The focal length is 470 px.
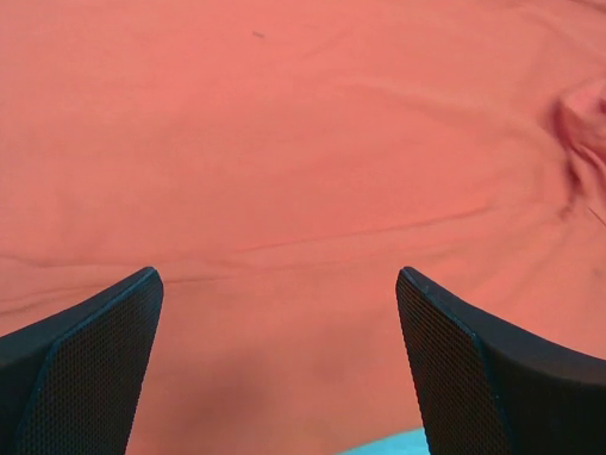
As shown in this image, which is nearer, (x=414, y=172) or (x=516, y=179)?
(x=414, y=172)

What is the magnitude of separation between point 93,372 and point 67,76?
206 mm

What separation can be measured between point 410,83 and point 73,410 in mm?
290

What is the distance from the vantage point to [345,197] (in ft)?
0.916

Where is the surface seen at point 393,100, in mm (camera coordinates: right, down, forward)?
(60, -85, 311)

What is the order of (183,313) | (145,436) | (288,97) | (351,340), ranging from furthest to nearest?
(288,97)
(351,340)
(183,313)
(145,436)

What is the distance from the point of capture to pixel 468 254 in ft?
0.955

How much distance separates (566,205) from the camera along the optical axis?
328mm

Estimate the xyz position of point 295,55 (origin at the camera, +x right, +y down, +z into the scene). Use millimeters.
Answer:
(-5, -111, 299)

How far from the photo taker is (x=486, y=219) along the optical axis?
30.3 cm

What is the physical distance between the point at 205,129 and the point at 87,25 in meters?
0.091

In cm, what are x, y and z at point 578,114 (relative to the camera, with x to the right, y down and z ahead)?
(21.4, -8.7, 36.1)

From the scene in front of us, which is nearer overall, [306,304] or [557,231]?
[306,304]

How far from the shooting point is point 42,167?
23.3 cm

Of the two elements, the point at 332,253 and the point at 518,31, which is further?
the point at 518,31

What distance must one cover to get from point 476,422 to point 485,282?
8.55 inches

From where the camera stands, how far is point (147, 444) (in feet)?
0.693

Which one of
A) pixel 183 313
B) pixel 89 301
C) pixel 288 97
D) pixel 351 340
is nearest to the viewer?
pixel 89 301

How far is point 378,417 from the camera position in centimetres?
24.7

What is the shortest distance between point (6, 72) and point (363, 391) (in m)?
0.255

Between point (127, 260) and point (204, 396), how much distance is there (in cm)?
7.7

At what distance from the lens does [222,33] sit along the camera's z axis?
0.944 feet

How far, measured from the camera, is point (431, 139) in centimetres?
31.0
